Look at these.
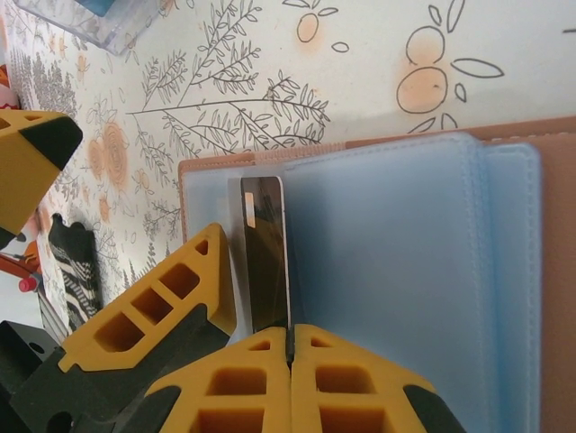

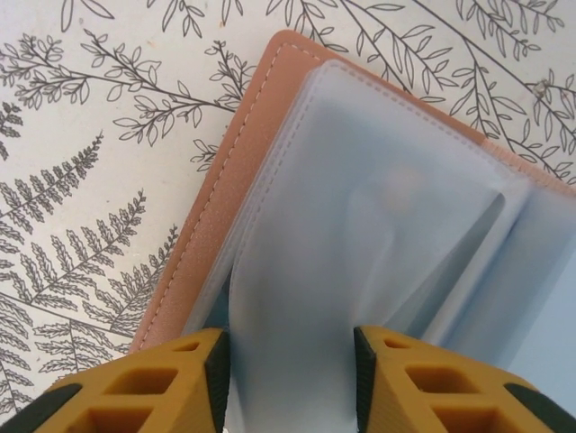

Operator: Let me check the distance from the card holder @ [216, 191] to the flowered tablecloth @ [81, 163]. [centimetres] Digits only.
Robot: 4
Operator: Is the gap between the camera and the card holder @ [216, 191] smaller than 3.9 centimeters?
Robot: no
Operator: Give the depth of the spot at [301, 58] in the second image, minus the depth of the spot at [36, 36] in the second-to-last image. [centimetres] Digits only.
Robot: -24
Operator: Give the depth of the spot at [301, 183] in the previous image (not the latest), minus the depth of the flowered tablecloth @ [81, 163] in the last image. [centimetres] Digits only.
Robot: 2
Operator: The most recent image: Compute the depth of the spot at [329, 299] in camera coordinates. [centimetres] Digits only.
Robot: 9
